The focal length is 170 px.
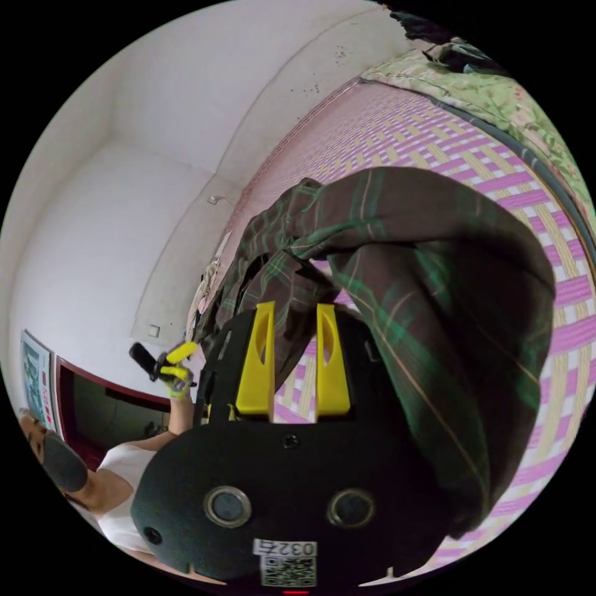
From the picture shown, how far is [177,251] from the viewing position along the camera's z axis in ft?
4.60

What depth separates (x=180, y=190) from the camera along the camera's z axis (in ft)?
4.53

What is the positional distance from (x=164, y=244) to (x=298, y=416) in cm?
183.8

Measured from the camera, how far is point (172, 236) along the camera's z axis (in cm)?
136.5

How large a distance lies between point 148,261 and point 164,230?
0.34 meters

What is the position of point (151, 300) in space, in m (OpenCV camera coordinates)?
(-1.280, -0.040, 1.225)

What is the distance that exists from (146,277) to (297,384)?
5.641 feet

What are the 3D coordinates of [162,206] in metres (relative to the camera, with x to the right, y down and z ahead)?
(-1.352, -0.988, 1.273)

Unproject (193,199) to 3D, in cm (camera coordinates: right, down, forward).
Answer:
(-111.8, -113.5, 148.5)

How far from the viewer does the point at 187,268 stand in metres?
1.46

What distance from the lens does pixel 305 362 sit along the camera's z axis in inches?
7.31

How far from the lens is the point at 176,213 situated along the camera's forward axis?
4.529ft

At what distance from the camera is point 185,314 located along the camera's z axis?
142.0 cm

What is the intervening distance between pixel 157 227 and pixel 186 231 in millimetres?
304

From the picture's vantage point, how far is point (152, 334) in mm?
1201

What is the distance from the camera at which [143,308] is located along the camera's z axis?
116.6 centimetres
